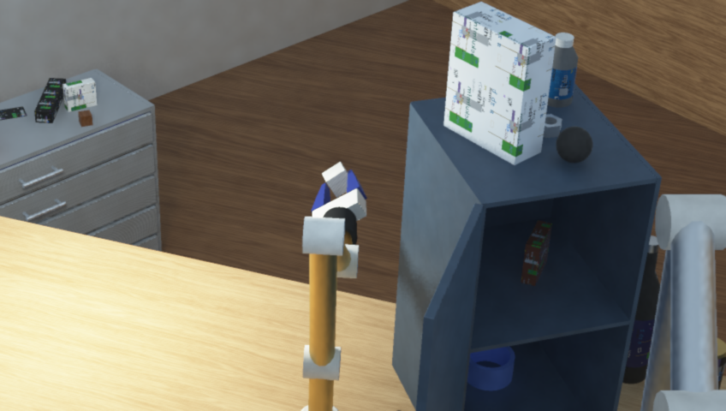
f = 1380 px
The range from the camera to the nut seen at (x=552, y=126) is 2.19 meters.
The bottle seen at (x=562, y=72) sits 2.25 meters from the camera.
Point (x=496, y=50) lies at roughly 2.06 meters from the camera.
Out of point (x=494, y=366) and the box seen at (x=498, y=81), the one further from the camera is point (x=494, y=366).
The estimated depth of point (x=526, y=211) from the camera is 2.49 meters.
